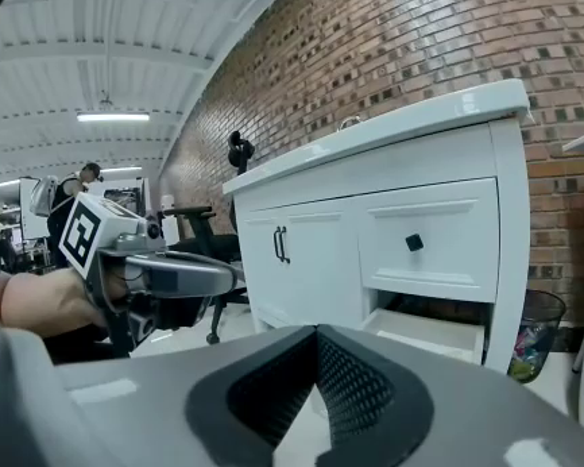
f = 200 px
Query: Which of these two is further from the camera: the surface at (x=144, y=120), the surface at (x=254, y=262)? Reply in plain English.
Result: The surface at (x=144, y=120).
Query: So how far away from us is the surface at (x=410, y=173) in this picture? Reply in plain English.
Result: 0.35m or so.
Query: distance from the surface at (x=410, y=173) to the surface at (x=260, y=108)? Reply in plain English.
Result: I get 1.49m.
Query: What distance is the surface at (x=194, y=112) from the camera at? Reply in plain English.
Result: It's about 2.78m away.
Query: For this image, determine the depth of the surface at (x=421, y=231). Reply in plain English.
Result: 0.35m, roughly.
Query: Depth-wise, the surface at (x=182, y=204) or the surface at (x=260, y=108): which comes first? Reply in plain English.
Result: Going with the surface at (x=260, y=108).
